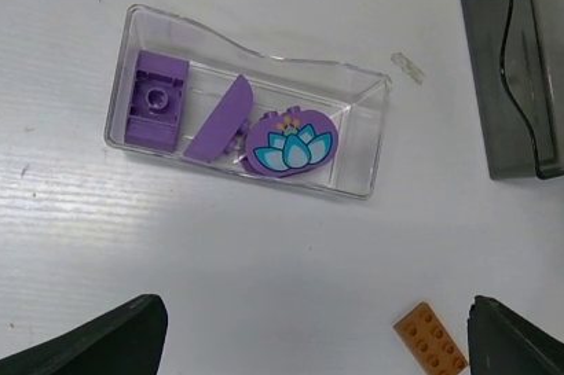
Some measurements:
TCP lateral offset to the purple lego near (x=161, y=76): Left by 0.099 m
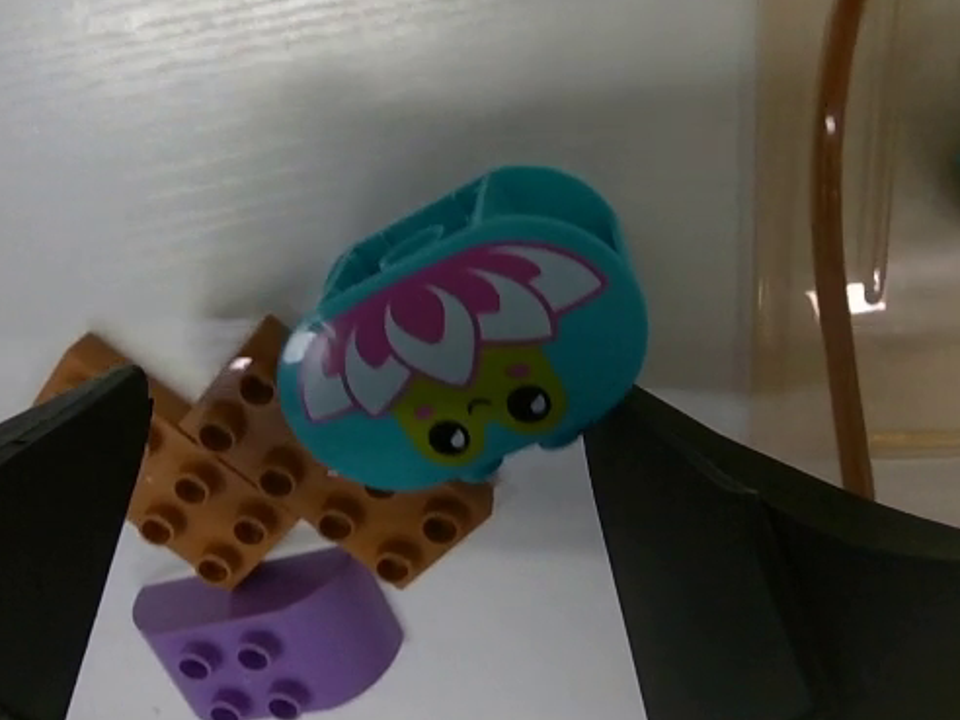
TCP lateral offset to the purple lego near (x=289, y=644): Left by 0.017 m
